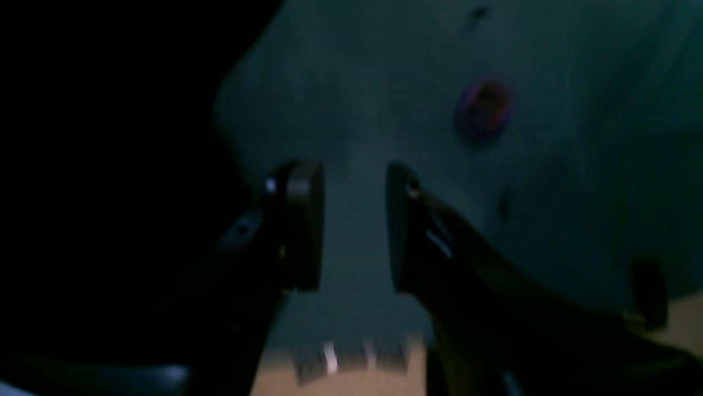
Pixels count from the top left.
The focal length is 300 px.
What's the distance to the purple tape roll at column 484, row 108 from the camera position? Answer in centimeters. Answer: ~29.8 cm
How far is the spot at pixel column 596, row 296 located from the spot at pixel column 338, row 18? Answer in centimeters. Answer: ~37.2 cm
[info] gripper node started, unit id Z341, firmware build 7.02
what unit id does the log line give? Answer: the unit id in the log is Z341.
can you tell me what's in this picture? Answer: it's a dark, blurry view past two black gripper fingers onto a teal-grey surface, with a small purplish ring-shaped thing near the top and a few unclear dark and pale shapes around it.
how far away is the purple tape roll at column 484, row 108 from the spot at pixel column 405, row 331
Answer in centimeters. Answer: ~22.4 cm
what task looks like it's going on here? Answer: maybe reaching for something, but it's unclear
